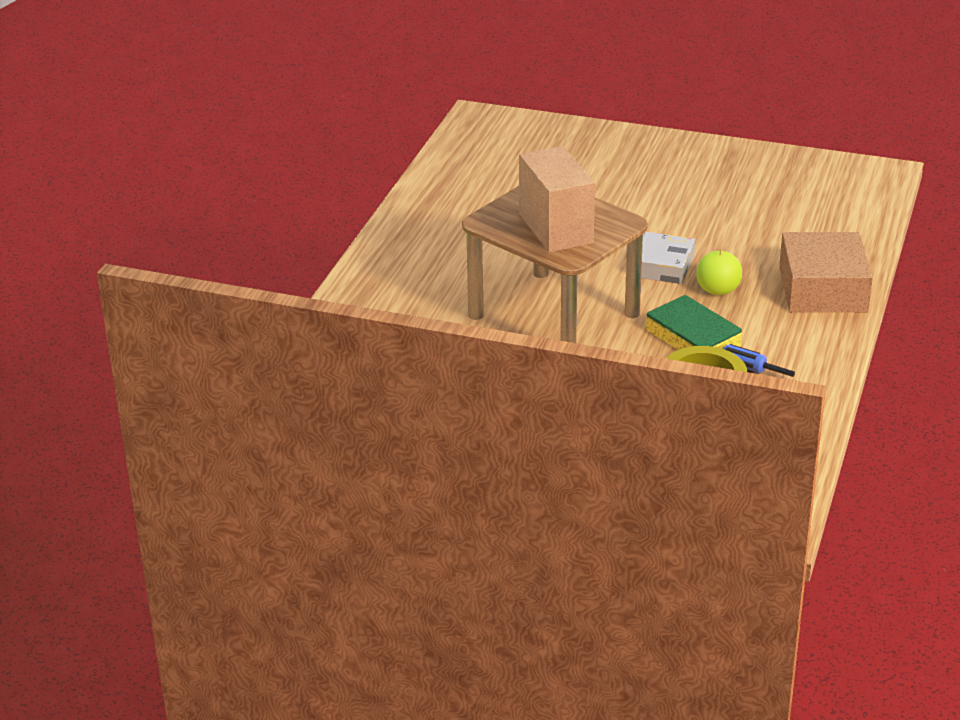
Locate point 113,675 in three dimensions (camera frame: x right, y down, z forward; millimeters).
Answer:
(-638, 550, 3251)

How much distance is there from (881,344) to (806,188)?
1275 millimetres

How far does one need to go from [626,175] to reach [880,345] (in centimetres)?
134.2

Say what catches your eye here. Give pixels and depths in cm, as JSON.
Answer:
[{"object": "box", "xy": [666, 257], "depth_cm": 264.0}]

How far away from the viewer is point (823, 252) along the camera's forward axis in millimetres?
2588

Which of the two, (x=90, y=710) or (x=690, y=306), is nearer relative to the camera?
(x=690, y=306)

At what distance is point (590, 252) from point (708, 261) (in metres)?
0.232

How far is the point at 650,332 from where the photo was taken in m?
2.531

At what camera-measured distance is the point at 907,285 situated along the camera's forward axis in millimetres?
4243

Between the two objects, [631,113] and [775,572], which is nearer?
[775,572]

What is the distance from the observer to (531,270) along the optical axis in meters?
2.671

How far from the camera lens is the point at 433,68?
520.8cm

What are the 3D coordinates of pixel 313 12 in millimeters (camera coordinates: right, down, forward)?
(-494, -1030, 5532)

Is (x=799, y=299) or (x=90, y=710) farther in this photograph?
(x=90, y=710)

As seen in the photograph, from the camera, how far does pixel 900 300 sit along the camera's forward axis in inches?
165.04

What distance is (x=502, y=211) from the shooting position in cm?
251.6

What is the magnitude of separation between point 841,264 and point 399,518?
81.7cm

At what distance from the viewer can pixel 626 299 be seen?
255.3cm
